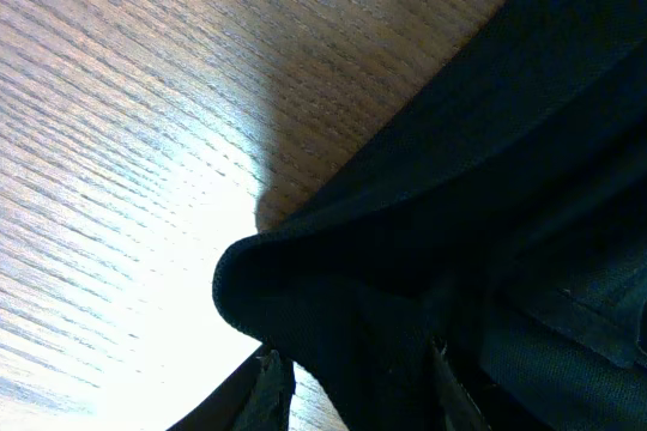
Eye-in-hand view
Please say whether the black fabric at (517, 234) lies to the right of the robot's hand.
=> Yep
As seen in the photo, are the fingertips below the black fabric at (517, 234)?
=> Yep.
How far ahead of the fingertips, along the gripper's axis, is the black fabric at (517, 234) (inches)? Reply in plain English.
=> Moving straight along its axis, the tool tip reaches the level of the black fabric at (517, 234) after 1.2 in.
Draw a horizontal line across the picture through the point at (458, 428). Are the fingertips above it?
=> Yep.
